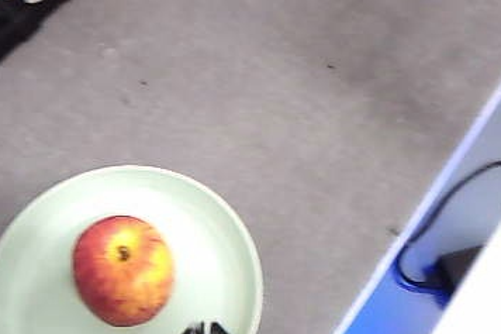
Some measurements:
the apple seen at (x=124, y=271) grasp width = 6.7 cm
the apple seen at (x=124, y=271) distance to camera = 41.4 cm
